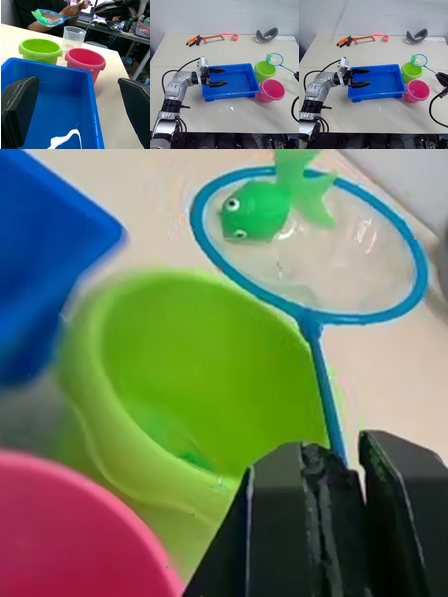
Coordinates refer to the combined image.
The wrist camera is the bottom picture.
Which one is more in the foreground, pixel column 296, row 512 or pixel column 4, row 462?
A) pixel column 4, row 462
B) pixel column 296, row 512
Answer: B
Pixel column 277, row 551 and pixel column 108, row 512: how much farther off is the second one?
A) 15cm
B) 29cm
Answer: A
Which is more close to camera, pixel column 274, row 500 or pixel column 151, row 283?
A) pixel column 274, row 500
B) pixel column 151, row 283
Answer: A
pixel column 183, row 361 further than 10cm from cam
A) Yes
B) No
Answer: A
